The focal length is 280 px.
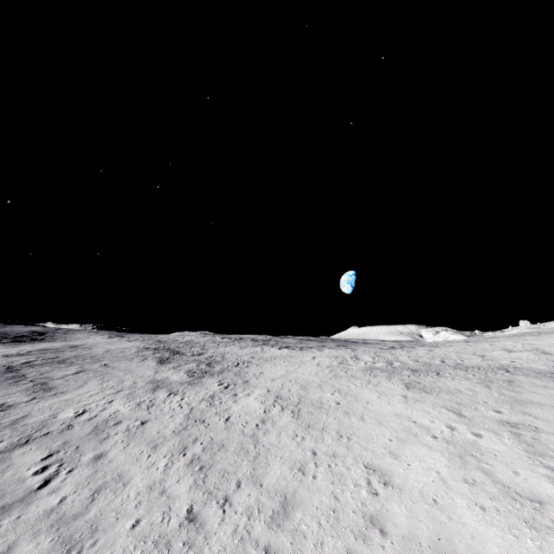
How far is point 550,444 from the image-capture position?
29.3 feet

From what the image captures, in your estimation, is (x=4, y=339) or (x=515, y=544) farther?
(x=4, y=339)

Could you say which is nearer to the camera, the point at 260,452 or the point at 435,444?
the point at 435,444

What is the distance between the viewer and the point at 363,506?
306 inches

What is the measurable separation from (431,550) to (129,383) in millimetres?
23397

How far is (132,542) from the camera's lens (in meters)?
7.54

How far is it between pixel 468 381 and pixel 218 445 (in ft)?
45.3

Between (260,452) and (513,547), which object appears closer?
(513,547)

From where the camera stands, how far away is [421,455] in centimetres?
958

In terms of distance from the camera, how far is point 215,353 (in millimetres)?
39594

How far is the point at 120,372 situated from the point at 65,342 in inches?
2064

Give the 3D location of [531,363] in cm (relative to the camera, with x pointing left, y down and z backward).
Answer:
(-1504, 513, -1634)

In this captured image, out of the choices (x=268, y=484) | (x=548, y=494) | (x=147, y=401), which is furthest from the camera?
(x=147, y=401)

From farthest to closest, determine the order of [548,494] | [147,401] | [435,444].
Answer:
[147,401]
[435,444]
[548,494]

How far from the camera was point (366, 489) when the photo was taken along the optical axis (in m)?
8.41

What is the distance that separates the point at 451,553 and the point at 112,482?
10.7 m

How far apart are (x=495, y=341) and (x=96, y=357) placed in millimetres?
45341

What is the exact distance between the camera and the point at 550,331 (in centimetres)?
2683

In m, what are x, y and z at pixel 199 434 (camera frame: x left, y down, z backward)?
(3.70, 7.54, -13.22)

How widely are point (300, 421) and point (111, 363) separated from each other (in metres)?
27.2

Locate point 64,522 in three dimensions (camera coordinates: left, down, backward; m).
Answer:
(6.46, 7.46, -8.42)

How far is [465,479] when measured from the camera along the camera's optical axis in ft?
26.7

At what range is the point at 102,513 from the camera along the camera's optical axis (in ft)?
28.4
